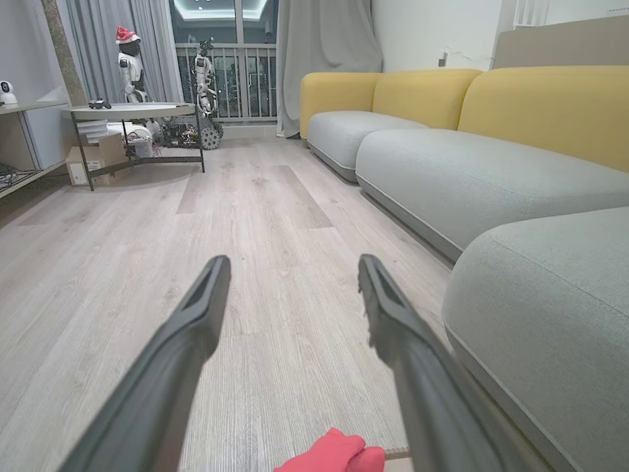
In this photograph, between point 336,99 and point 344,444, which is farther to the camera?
point 336,99

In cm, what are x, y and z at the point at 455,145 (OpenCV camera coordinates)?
(56.8, -36.5, 130.1)

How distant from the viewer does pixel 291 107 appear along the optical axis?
11.528 feet

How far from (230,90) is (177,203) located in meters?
2.455

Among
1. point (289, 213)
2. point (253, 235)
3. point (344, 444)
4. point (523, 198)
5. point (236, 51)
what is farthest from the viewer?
point (236, 51)

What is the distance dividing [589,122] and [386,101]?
1707mm

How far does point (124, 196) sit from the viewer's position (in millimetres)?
1818

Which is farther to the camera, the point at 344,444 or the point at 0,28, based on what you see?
the point at 0,28

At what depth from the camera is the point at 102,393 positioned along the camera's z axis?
662 mm

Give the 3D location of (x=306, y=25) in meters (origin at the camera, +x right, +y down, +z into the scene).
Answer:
(-0.087, -2.203, 3.261)

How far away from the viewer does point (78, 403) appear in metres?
0.650

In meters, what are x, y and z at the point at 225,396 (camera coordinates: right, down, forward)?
(-0.190, 0.339, 0.680)

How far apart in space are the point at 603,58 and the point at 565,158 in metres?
0.678

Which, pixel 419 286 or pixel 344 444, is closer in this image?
pixel 344 444

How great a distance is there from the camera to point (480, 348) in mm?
614

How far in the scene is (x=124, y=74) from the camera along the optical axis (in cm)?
272.0

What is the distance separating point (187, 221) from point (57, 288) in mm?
595

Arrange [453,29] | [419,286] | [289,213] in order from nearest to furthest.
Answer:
1. [419,286]
2. [289,213]
3. [453,29]

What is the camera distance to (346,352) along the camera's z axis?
0.798m

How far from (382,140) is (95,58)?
2.837 metres

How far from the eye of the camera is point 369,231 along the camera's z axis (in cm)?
142.4

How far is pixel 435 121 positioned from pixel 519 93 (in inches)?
23.87

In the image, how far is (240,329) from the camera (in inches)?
33.93
